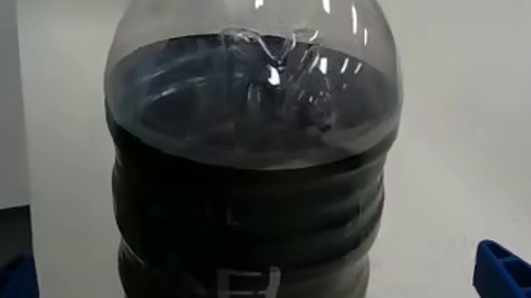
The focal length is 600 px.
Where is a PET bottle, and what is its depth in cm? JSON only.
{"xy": [254, 183], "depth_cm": 11.4}
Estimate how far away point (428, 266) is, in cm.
26.1
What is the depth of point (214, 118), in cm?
11.3
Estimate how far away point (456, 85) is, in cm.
42.9
